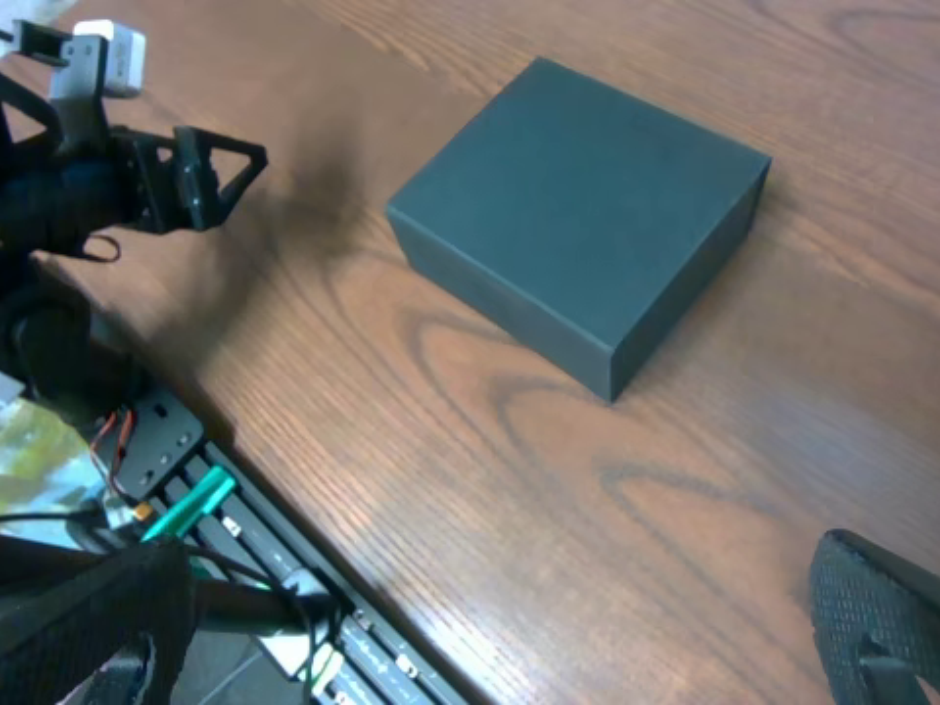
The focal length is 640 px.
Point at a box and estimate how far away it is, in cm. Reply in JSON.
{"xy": [572, 216], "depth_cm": 42.6}
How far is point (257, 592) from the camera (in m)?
0.354
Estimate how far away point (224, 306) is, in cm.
55.2
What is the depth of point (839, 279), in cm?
46.5
